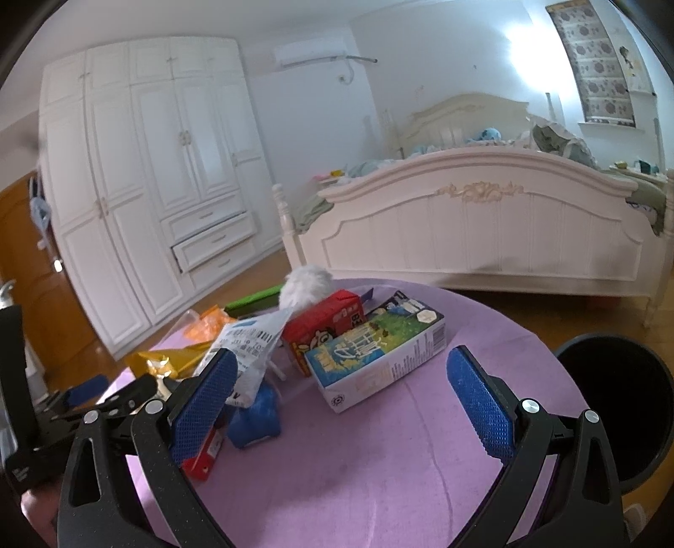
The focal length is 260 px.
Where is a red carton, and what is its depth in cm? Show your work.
Location: (324, 325)
Endpoints: (293, 353), (355, 293)
Apparent size = √((355 - 293)² + (353 - 293)²) = 86 px
True size ≈ 8.4 cm
Depth = focal length · true size / apparent size = 260 · 8.4 / 86 = 25.4 cm
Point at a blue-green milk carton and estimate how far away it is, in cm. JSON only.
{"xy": [379, 354], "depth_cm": 19.0}
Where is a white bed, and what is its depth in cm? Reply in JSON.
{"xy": [485, 228], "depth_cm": 85.7}
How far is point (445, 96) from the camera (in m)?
2.122
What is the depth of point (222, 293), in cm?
202.1
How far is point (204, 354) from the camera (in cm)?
23.8
